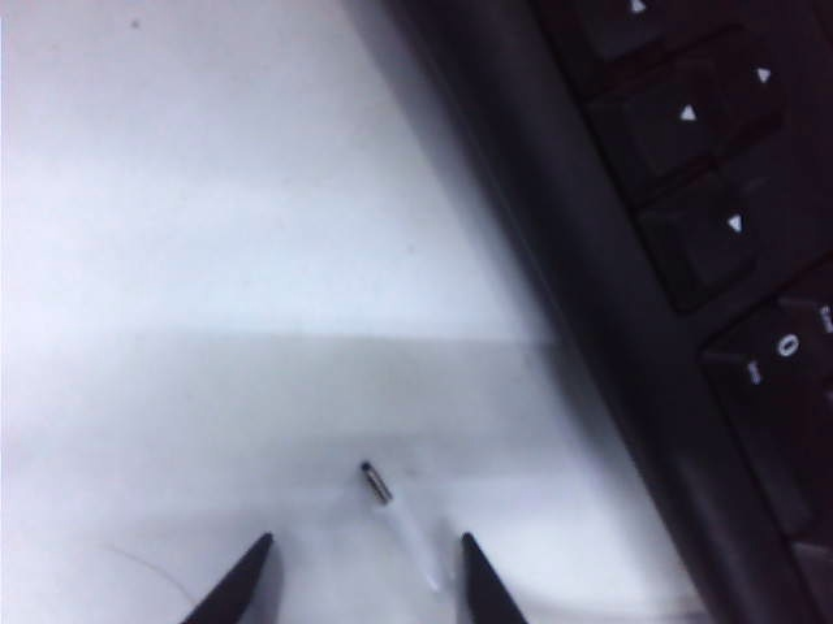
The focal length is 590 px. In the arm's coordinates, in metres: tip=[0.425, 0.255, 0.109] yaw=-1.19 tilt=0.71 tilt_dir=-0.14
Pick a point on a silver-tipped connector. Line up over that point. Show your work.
Silver-tipped connector: at (375, 482)
Going straight down, the gripper lands at: (349, 519)
Error right in the image ≈ 0.004 m
Error up in the image ≈ 0.006 m
Image right, in the arm's axes = (cos(yaw), sin(yaw)) = (cos(-1.19), sin(-1.19)) = (0.372, -0.928)
Image up, in the arm's axes = (-sin(yaw), cos(yaw)) = (0.928, 0.372)
Move = error right × image right + error up × image up = 0.004 × (0.372, -0.928) + 0.006 × (0.928, 0.372) = (0.007, -0.001) m
Target = tip + move = (0.425, 0.255) + (0.007, -0.001) = (0.432, 0.254) m
Distance to move = √(0.007² + (-0.001)²) = 0.007 m
Lined up before moving (within 0.02 m)? 0.007 < 0.02, so yes
